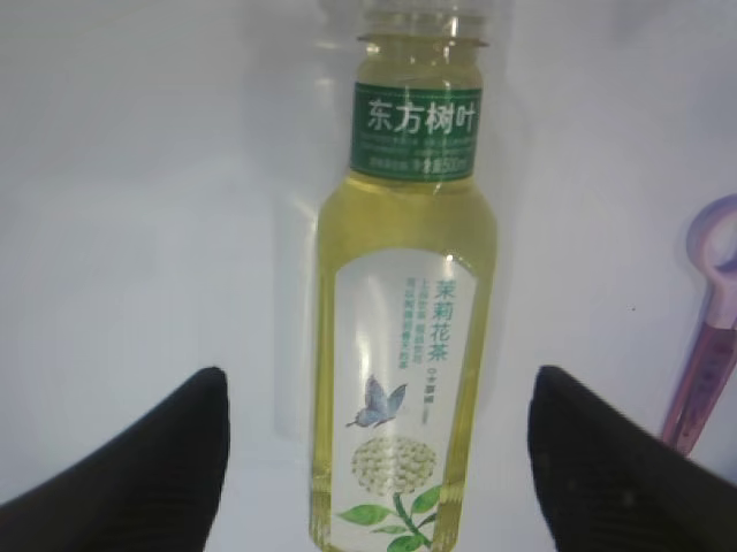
What's the sideways correction so the jaws line up with the scissors seen at (709,367)? 14.5 centimetres to the right.
How much further along its pointing direction must the tool tip go to reach the level of the white cap seen at (464,22)? 11.8 centimetres.
How far in front of the end effector tip, along its axis, is the scissors seen at (709,367)? 11.5 centimetres.
Need to align with the bottle seen at (408,227): what's my horizontal and vertical correction? 0.9 centimetres to the right, 2.1 centimetres up.
Is the gripper's aim off the white cap seen at (464,22) by no more than 4 centimetres? True or false? False.
